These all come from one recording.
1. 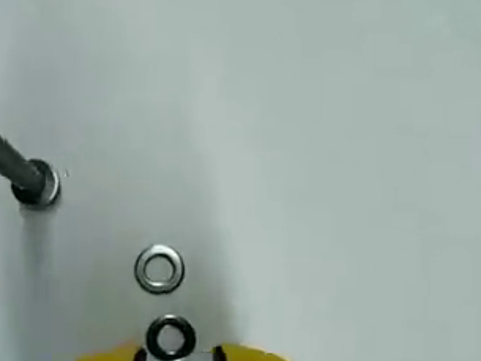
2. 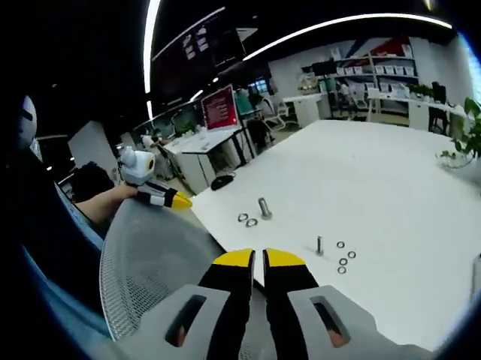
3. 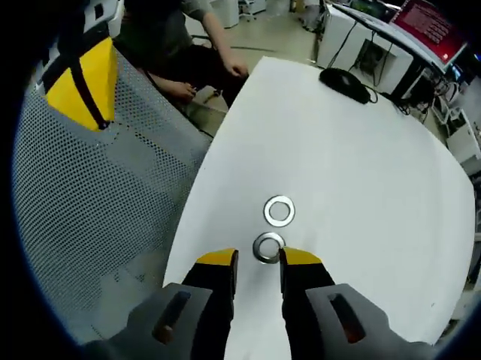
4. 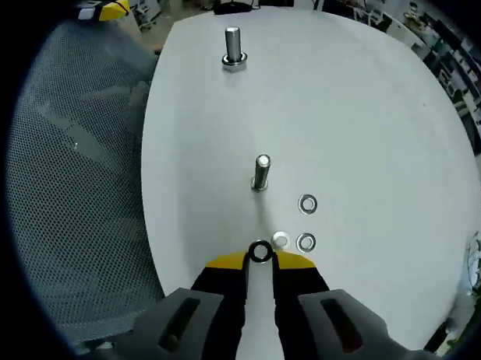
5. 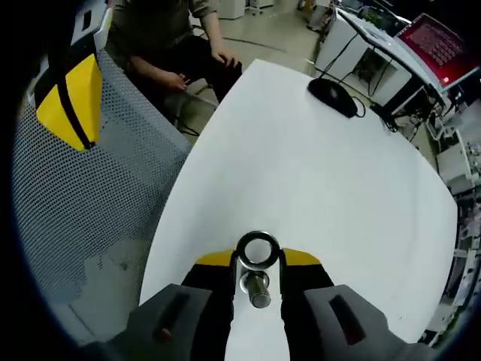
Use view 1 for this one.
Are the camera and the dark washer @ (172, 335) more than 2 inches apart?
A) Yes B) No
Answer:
A
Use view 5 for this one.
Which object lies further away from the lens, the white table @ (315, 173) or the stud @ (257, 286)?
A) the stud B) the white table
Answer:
B
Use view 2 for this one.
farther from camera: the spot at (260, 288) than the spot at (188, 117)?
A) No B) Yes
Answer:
A
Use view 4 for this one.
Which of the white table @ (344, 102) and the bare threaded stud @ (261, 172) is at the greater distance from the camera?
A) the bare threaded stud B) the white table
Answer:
B
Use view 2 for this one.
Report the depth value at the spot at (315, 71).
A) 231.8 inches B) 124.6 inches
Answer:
B
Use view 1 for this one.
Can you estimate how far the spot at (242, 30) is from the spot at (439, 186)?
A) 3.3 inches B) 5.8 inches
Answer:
B
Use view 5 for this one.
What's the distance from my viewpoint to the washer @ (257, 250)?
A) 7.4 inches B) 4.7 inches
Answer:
A
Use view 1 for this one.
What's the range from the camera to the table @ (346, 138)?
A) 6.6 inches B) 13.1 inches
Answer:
A
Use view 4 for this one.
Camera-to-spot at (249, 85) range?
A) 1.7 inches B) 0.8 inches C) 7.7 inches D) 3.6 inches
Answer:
C
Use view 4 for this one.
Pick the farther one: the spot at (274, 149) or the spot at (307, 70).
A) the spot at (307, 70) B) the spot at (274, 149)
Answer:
A
